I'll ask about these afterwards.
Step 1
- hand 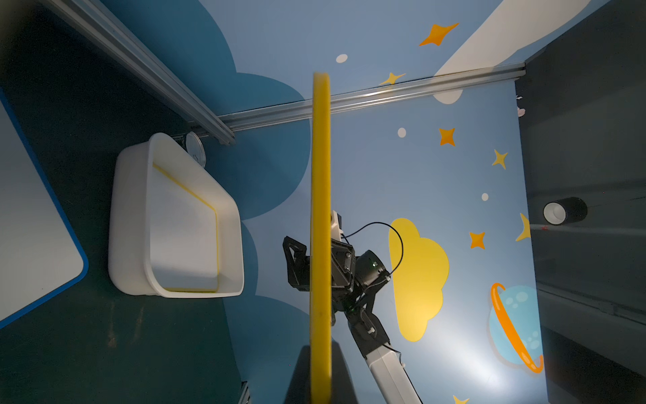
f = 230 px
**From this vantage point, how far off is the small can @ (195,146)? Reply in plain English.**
It's roughly 46.6 cm from the lens.

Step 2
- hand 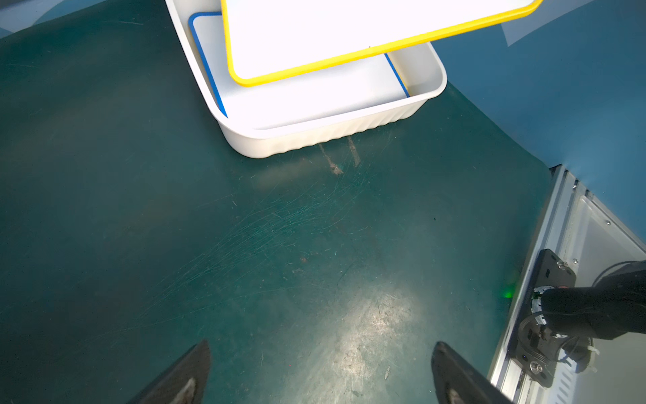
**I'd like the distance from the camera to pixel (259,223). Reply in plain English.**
That's 27.6 cm.

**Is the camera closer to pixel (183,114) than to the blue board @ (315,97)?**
yes

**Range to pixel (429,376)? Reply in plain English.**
27.9 cm from the camera.

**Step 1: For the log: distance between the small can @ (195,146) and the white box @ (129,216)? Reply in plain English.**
That's roughly 22.3 cm.

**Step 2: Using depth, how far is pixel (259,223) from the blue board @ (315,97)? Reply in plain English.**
My estimate is 19.2 cm.

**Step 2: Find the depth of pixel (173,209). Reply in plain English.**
25.6 cm.

